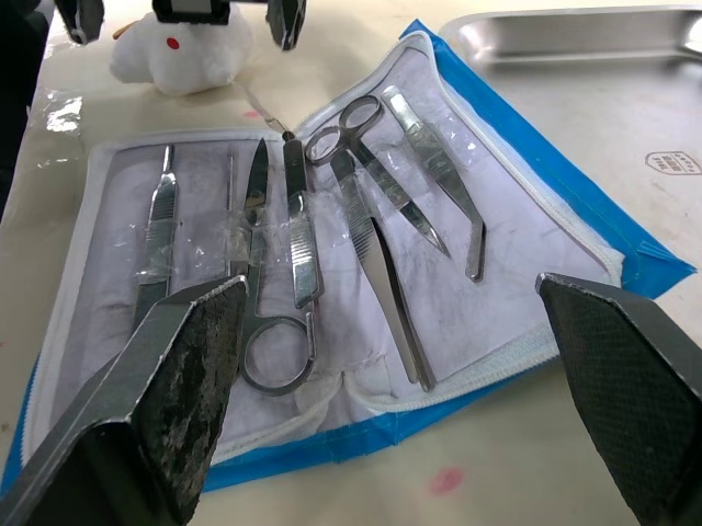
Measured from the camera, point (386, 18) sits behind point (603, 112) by 107 millimeters.
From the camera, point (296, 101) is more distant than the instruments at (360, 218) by 84 millimeters.
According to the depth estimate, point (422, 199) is 150 millimeters from the camera.
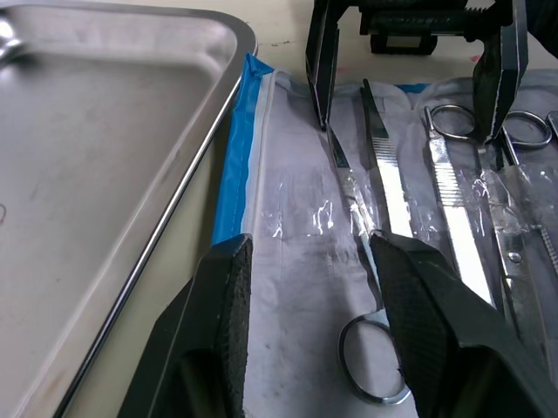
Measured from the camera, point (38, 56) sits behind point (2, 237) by 97 millimeters.
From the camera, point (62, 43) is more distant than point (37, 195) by 83 millimeters.
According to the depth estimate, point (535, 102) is 170 millimeters from the camera.
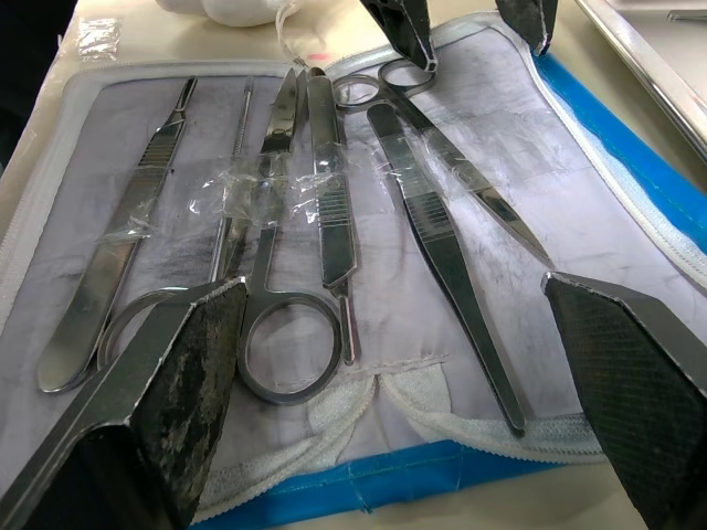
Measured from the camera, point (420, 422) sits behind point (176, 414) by 20 millimeters.
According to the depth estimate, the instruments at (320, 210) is 120 millimeters from the camera.
